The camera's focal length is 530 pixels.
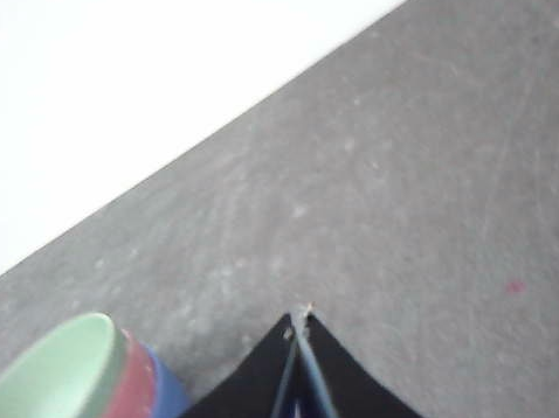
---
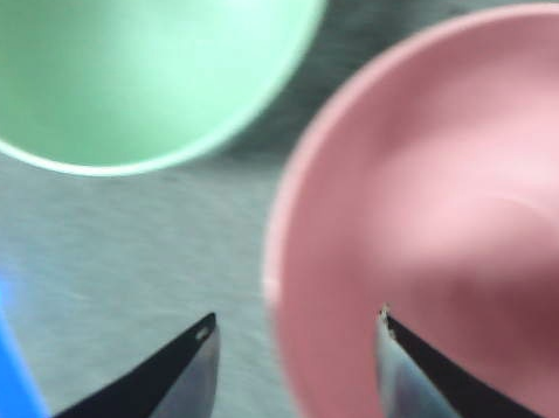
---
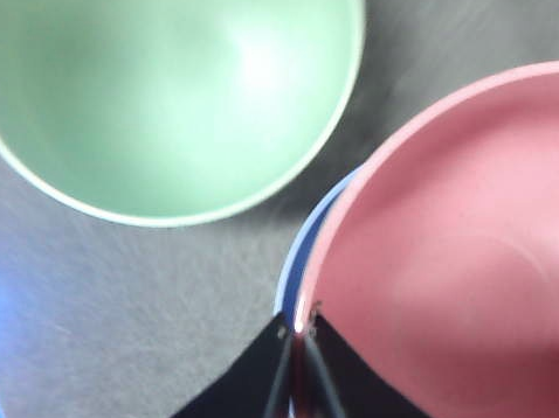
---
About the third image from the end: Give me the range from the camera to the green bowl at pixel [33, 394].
Measured from the camera, the green bowl at pixel [33, 394] is 0.383 m away.
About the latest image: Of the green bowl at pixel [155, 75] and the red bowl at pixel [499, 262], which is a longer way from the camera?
Seen from the camera, of the green bowl at pixel [155, 75] and the red bowl at pixel [499, 262] the further one is the green bowl.
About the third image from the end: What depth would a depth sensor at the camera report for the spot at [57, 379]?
The picture puts the spot at [57, 379] at a depth of 0.387 m.
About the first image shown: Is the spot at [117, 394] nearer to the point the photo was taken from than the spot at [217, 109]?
yes
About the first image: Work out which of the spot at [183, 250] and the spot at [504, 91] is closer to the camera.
Of the spot at [504, 91] and the spot at [183, 250], the one nearer the lens is the spot at [504, 91].
